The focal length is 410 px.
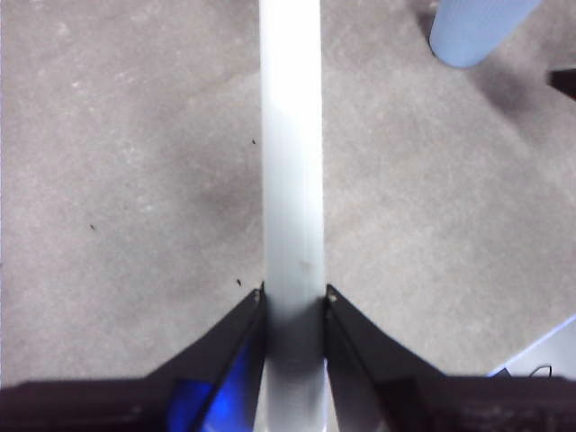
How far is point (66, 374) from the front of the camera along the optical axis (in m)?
0.290

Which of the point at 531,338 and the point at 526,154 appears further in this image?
the point at 526,154

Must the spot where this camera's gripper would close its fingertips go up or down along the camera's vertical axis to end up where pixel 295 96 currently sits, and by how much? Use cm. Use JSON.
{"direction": "up", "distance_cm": 6.1}

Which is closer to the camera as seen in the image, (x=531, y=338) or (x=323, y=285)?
(x=323, y=285)

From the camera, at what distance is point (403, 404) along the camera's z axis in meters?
0.064

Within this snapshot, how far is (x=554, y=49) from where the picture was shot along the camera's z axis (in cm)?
39.4

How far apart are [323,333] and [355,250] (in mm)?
210

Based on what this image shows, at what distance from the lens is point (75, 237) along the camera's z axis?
32.2 cm

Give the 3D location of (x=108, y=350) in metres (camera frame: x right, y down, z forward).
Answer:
(-0.134, 0.097, 0.296)

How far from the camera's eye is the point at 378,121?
1.188 ft

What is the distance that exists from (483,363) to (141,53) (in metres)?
0.387

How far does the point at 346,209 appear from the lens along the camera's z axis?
0.336 meters

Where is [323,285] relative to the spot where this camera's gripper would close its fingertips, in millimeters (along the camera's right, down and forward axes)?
(8, -7, -13)

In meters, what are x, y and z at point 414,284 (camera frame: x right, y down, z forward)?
(0.093, 0.053, 0.319)

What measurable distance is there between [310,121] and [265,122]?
0.043ft

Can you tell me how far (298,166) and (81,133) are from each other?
30.1 centimetres

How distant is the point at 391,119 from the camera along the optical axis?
363 mm

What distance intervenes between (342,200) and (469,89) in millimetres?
162

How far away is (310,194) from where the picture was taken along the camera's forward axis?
11.7cm

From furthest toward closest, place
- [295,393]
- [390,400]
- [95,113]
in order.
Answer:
[95,113] > [295,393] > [390,400]

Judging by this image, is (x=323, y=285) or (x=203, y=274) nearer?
(x=323, y=285)

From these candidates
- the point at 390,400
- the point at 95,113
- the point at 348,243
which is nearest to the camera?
the point at 390,400

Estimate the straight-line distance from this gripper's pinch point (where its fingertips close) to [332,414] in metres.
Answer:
0.174

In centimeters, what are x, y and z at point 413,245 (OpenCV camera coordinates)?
(9.5, 2.3, 32.8)

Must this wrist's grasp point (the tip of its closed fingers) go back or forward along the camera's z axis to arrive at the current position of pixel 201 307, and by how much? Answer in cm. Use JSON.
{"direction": "forward", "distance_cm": 17.5}

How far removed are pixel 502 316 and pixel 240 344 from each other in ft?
0.929

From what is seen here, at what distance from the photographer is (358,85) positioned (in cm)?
37.3
